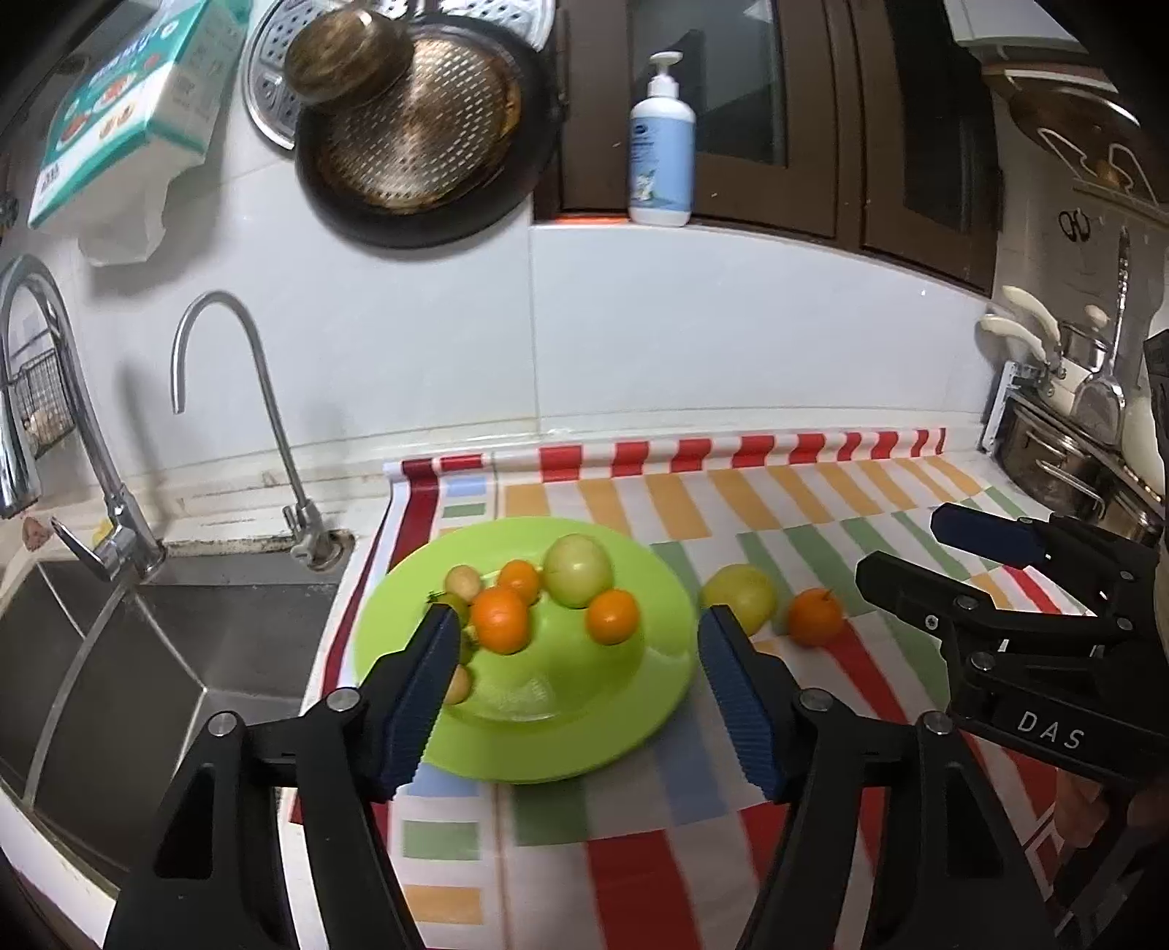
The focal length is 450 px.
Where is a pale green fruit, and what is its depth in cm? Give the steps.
Pixel: (576, 571)
Endpoints: (547, 592), (604, 548)
Apparent span = sqrt((604 - 547)**2 + (592 - 548)**2) = 72 px
True span ~ 4.9 cm
Distance from the camera = focal length * true span / apparent span = 450 * 4.9 / 72 = 30.6 cm
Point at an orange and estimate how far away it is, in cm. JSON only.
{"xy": [815, 618], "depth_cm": 25.8}
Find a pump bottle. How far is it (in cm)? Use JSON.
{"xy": [662, 147], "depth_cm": 30.9}
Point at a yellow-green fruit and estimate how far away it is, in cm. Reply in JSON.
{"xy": [742, 596], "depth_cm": 26.1}
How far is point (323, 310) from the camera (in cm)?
34.3
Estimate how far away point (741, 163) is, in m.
0.37
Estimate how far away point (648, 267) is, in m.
0.37
